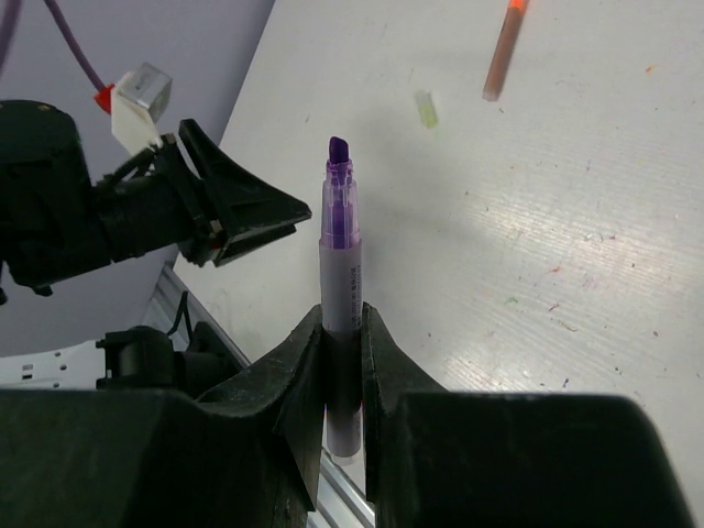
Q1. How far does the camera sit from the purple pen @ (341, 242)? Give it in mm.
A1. About 107 mm.

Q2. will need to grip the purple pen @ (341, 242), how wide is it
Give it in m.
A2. Something like 0.011 m.

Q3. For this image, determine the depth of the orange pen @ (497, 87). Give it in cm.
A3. That's 37.5 cm.

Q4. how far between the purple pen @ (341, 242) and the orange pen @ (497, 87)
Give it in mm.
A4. That's roughly 330 mm.

